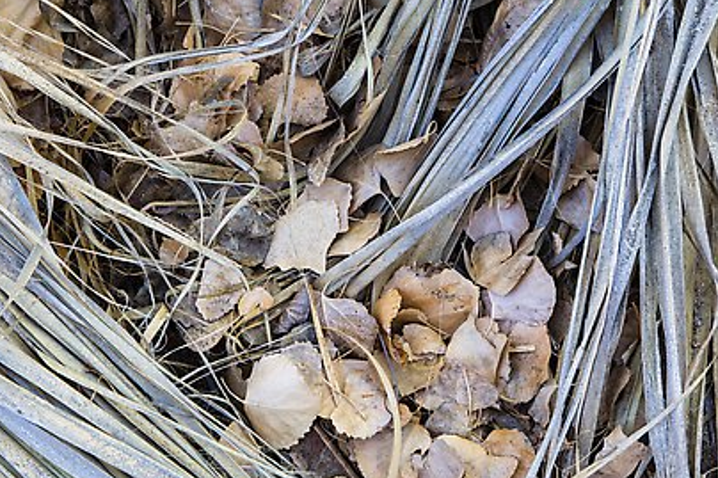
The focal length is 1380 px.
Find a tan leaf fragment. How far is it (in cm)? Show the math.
Pixel: (287, 395)
Edges: (271, 445), (303, 343)
Span in the image = sqrt((303 - 271)**2 + (445 - 343)**2) = 107 px
True span ~ 5.5 cm
Depth = focal length * true span / span in the image = 1380 * 5.5 / 107 = 70.9 cm
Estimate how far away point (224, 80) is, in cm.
73.8
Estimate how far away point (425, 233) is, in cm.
74.1
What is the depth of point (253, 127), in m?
0.734
